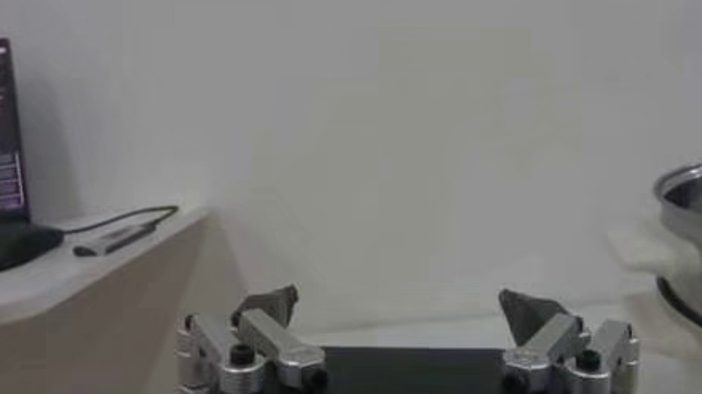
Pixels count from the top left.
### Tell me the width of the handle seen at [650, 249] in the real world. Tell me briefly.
Width-wise, the handle seen at [650, 249] comes in at 63 mm.

